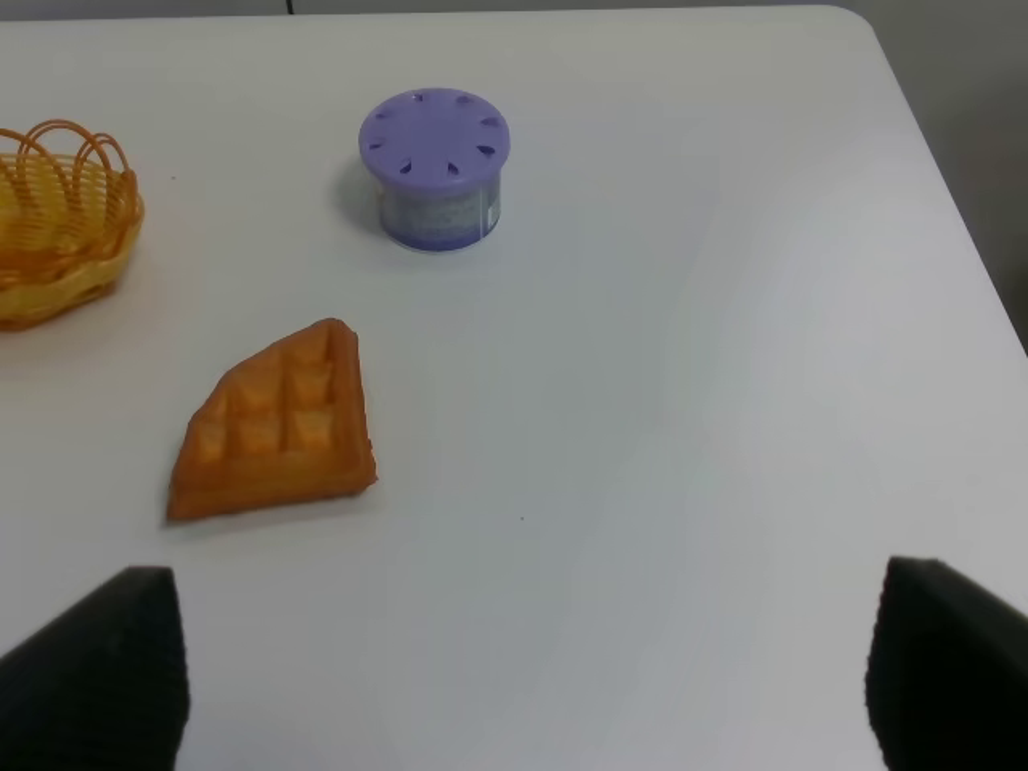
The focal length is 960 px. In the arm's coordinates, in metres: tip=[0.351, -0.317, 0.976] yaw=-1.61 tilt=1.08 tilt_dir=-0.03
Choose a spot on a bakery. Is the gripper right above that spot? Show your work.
Bakery: pixel (275, 426)
Where the gripper would land: below the image
Error right in the image ≈ -0.108 m
Error up in the image ≈ 0.197 m
Image right, in the arm's axes = (cos(yaw), sin(yaw)) = (cos(-1.61), sin(-1.61)) = (-0.039, -0.999)
Image up, in the arm's axes = (-sin(yaw), cos(yaw)) = (0.999, -0.039)
Move = error right × image right + error up × image up = -0.108 × (-0.039, -0.999) + 0.197 × (0.999, -0.039) = (0.201, 0.100) m
Goal = tip + move = (0.351, -0.317) + (0.201, 0.100) = (0.552, -0.217) m
Length of the move = √(0.201² + 0.100²) = 0.225 m
Lined up (within 0.02 m)? 0.225 ≥ 0.02, so no
